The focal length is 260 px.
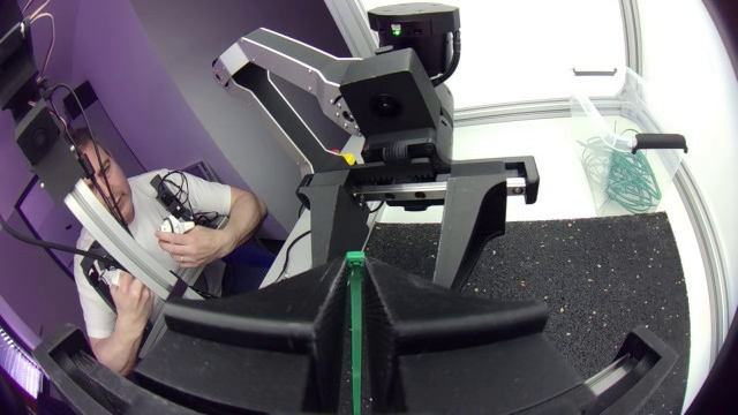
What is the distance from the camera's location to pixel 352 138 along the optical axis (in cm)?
88.3

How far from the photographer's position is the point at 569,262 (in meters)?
0.277

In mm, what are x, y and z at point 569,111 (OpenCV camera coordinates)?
(544, -215, 489)

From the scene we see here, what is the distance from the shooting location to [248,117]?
1.329 m

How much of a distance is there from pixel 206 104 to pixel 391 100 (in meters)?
1.335

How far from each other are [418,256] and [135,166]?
2.497 metres

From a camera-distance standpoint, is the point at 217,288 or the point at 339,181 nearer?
the point at 339,181

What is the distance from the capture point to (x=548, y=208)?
1.206 feet

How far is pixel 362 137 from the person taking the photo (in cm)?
85.1

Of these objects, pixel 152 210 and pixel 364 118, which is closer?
pixel 364 118

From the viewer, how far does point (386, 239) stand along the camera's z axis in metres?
0.475

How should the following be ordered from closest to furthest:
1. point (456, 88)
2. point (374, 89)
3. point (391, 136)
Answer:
1. point (374, 89)
2. point (391, 136)
3. point (456, 88)

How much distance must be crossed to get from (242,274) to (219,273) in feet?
0.275

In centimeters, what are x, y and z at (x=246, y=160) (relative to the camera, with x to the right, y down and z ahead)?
(-61.8, -18.6, 134.8)

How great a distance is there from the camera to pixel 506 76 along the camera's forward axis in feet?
1.797

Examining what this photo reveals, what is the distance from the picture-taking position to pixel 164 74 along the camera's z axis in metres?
0.929

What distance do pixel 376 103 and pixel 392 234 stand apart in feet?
1.191

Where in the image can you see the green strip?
[354,334]

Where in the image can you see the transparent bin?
[590, 115]
